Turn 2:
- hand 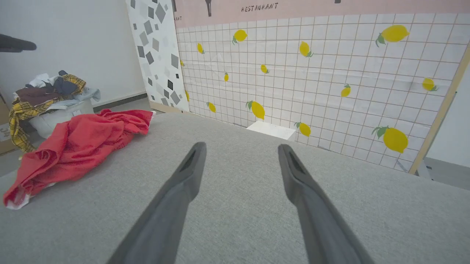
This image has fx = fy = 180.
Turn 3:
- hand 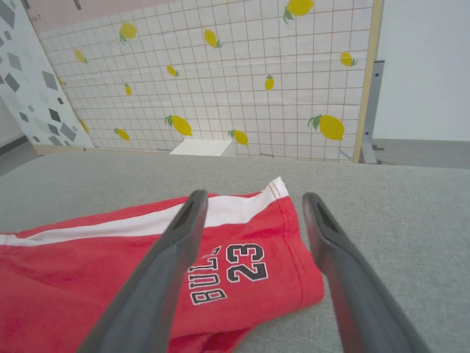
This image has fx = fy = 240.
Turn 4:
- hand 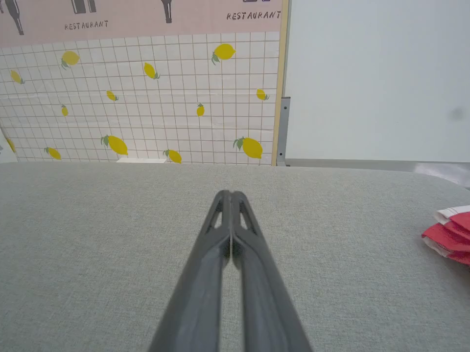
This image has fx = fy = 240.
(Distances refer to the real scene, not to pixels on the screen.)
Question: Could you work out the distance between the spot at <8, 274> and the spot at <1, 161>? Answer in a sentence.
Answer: A straight line from the spot at <8, 274> to the spot at <1, 161> would be 127.1 cm long.

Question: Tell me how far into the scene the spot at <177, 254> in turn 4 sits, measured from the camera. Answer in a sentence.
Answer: In camera coordinates, the spot at <177, 254> in turn 4 has a depth of 26.8 cm.

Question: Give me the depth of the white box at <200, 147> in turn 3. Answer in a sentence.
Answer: From the lens, the white box at <200, 147> in turn 3 is about 94.4 cm away.

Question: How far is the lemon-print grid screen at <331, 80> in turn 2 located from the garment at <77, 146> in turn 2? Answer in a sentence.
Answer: Measured in 3D, the distance from the lemon-print grid screen at <331, 80> in turn 2 to the garment at <77, 146> in turn 2 is 77.9 cm.

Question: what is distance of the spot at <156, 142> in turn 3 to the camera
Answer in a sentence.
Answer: The z-distance from the camera to the spot at <156, 142> in turn 3 is 109.7 cm.

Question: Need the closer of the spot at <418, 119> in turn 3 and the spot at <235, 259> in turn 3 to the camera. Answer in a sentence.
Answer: Out of the spot at <418, 119> in turn 3 and the spot at <235, 259> in turn 3, closest to the camera is the spot at <235, 259> in turn 3.

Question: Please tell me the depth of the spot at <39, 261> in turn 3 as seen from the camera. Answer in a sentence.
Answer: Along the camera's viewing axis, the spot at <39, 261> in turn 3 is 22.1 cm out.

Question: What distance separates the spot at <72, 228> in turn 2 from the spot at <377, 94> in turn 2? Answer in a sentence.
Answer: The actual distance between the spot at <72, 228> in turn 2 and the spot at <377, 94> in turn 2 is close to 84.5 cm.

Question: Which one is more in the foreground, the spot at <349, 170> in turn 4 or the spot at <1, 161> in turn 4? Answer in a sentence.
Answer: Looking at the spot at <349, 170> in turn 4 and the spot at <1, 161> in turn 4, what sits nearer the lens is the spot at <349, 170> in turn 4.

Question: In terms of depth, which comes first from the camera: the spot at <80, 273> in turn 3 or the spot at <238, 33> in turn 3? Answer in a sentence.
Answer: Of the spot at <80, 273> in turn 3 and the spot at <238, 33> in turn 3, the one in front from the camera's view is the spot at <80, 273> in turn 3.

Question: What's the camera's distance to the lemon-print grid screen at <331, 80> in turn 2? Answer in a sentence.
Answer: The image puts the lemon-print grid screen at <331, 80> in turn 2 at a depth of 70.0 cm.

